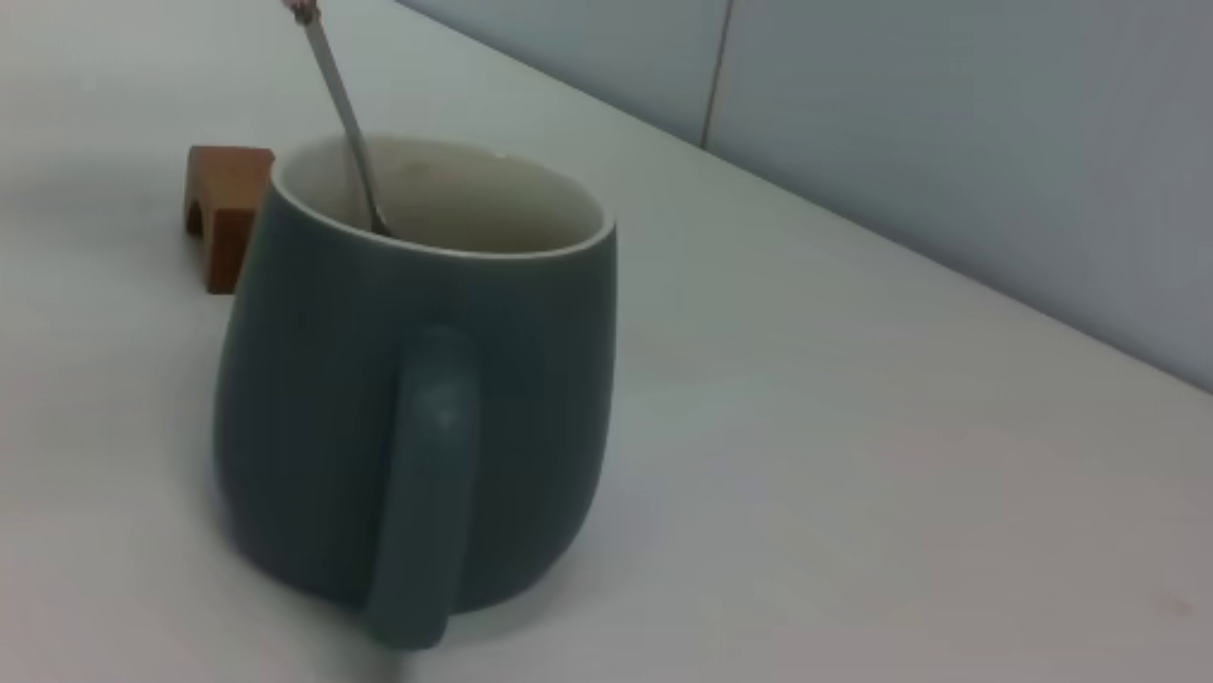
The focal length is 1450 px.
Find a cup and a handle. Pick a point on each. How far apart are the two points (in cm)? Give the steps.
Cup: at (415, 379), depth: about 28.5 cm
Handle: at (427, 514), depth: about 27.4 cm
Difference in the image plane: about 2.3 cm
Depth difference = 28.5 - 27.4 = 1.1 cm
Distance = sqrt(difference in the image plane^2 + depth difference^2) = sqrt(2.3^2 + 1.1^2) = 2.5 cm
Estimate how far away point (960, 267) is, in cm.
61.3
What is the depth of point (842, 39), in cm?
65.5
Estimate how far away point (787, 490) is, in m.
0.41
